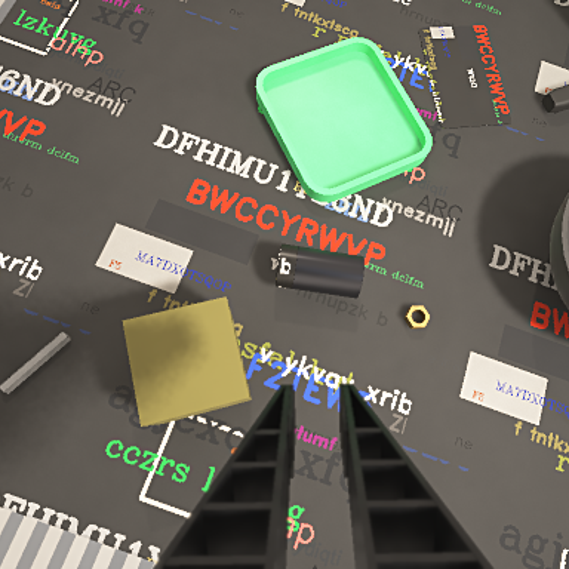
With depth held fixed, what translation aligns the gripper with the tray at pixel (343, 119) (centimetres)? 2.0 right / 7.8 up
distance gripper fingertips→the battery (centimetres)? 13.6
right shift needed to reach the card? Yes
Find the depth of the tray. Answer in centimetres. 32.4
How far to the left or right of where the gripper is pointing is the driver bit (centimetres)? 15.5 left
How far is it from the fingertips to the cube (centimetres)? 10.4
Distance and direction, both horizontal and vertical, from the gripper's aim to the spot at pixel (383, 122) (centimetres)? 4.8 right / 7.6 up
